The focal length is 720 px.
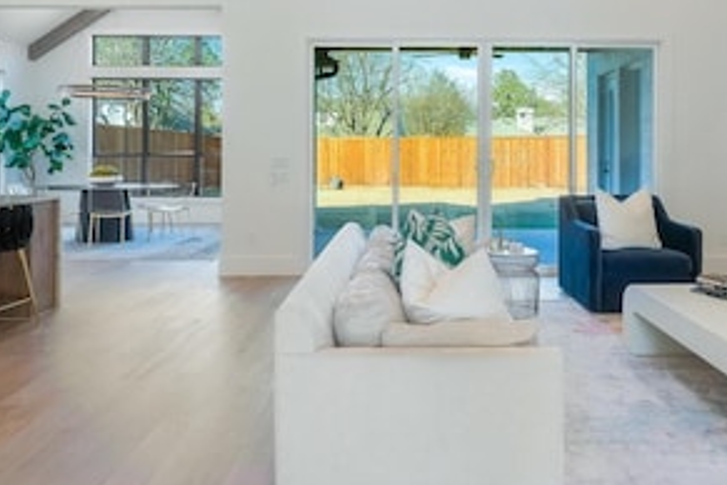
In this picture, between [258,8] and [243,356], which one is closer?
[243,356]

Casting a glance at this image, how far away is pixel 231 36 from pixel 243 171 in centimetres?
128

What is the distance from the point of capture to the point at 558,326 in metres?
4.82

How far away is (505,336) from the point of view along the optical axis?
2.45 m

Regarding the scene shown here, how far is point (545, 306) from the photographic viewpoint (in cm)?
542

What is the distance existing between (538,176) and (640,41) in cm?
163

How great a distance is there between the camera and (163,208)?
34.1 feet

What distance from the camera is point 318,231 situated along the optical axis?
23.7 ft

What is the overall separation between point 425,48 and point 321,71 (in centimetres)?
104

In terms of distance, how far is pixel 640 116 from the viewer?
6.70m

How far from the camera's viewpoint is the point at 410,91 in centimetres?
686

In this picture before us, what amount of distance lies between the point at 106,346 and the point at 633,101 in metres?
5.06

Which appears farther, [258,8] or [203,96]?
[203,96]

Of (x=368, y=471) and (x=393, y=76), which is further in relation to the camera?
(x=393, y=76)

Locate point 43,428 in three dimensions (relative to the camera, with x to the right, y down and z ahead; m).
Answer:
(-1.39, 0.80, 3.47)

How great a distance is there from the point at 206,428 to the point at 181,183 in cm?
872

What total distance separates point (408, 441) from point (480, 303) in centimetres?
52

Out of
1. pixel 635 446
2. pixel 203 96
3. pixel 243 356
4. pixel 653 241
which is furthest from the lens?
pixel 203 96

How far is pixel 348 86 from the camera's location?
22.6 feet

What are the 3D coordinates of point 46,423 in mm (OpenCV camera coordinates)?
(-1407, 787, 3532)

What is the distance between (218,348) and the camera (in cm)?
467

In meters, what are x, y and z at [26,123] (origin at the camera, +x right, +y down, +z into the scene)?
(-4.71, -1.73, 10.51)

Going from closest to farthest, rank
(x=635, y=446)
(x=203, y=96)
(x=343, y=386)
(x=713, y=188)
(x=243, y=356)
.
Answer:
(x=343, y=386), (x=635, y=446), (x=243, y=356), (x=713, y=188), (x=203, y=96)
